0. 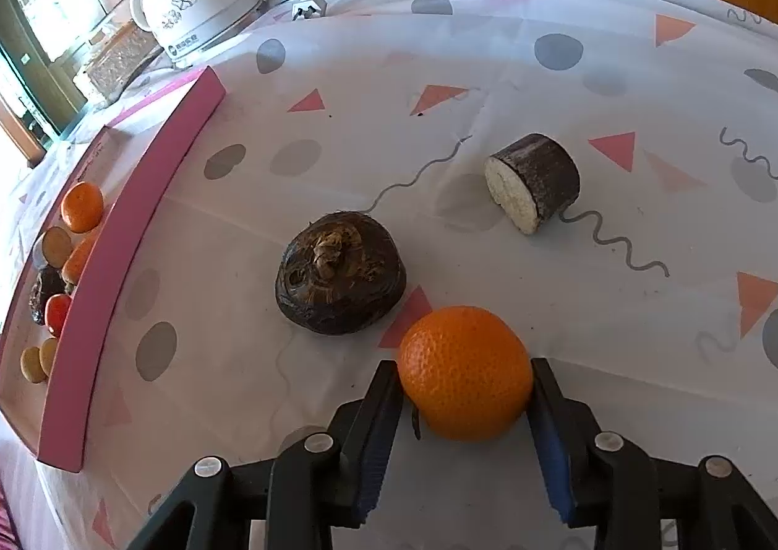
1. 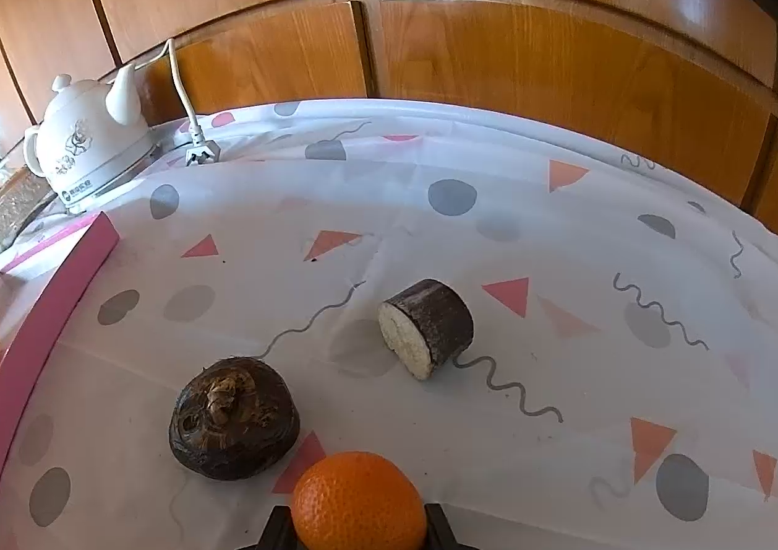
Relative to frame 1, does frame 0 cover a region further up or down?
down
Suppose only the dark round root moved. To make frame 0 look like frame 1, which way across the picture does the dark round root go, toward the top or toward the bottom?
toward the bottom
